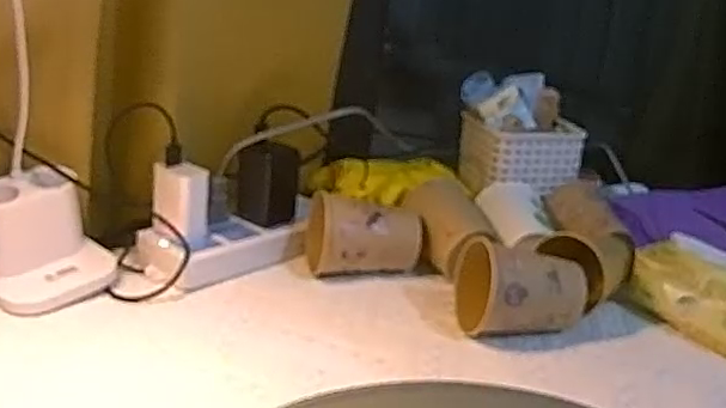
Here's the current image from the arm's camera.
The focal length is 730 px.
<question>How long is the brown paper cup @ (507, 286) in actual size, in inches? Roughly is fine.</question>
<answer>Around 4in long.</answer>
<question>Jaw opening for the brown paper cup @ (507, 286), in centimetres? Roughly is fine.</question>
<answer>Best guess: 6cm.</answer>
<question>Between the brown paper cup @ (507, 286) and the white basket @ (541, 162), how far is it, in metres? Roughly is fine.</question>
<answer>My estimate is 0.22m.</answer>
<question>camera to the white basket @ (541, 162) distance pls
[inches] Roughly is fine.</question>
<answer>Depth: 27in.</answer>
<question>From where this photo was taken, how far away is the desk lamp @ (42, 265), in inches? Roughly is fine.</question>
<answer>20in from the camera.</answer>
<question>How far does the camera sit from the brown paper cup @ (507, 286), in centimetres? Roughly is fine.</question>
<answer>The brown paper cup @ (507, 286) sits about 51cm away.</answer>
